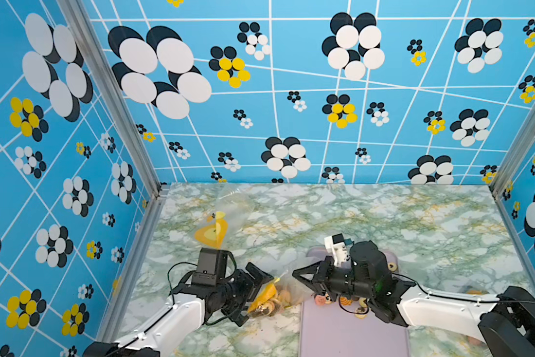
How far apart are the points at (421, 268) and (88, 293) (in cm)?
89.6
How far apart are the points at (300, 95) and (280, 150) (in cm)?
20.0
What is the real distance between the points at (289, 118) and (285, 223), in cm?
32.2
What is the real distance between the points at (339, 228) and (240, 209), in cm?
31.6
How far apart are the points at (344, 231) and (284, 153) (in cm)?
32.1
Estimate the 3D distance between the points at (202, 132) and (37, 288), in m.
0.597
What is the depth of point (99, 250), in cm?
96.2
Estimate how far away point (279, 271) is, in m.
1.022
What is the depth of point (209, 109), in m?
1.043
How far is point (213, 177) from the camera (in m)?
1.248
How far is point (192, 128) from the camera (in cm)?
109.7
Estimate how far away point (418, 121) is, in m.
1.087
